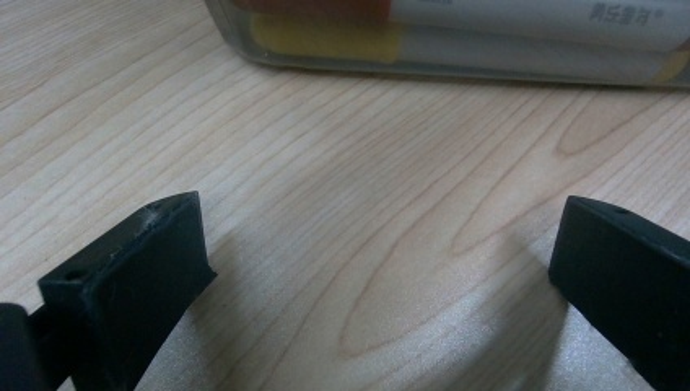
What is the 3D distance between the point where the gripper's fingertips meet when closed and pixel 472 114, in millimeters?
49

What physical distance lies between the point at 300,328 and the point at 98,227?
0.066 metres

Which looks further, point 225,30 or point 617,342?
point 225,30

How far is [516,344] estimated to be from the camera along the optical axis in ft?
0.295

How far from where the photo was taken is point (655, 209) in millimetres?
106

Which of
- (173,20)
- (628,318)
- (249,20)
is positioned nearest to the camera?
(628,318)

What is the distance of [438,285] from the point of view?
9.6 cm

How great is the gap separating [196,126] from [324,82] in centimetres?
4.6

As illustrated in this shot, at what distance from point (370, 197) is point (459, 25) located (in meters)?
0.057

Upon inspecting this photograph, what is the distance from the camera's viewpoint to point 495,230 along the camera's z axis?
10.3cm

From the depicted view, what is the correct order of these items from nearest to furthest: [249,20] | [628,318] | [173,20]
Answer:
[628,318] < [249,20] < [173,20]

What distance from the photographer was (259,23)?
109mm

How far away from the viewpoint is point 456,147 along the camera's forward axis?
4.52 inches

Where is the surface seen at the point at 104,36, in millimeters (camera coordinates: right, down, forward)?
(-91, -60, 133)

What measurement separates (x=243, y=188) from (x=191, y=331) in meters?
0.042

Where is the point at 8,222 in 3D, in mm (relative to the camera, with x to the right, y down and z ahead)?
(-97, 8, 102)

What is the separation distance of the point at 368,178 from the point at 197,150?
0.055m

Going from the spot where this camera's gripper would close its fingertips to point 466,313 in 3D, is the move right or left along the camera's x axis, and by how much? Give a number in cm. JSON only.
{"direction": "right", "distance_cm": 2.2}

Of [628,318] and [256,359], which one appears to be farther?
[256,359]

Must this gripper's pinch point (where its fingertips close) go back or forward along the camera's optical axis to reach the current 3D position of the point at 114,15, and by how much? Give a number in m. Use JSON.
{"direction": "forward", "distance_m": 0.024}

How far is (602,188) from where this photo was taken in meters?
0.109

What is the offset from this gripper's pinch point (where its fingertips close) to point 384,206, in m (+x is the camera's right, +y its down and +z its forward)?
(0.002, -0.004, -0.008)

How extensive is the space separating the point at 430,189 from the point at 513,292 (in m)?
0.036

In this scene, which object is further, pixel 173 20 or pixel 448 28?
pixel 173 20

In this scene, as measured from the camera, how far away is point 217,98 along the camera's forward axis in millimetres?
121

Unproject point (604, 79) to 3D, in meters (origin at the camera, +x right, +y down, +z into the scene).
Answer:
(0.088, -0.040, 0.119)

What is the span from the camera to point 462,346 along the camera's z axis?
0.294ft
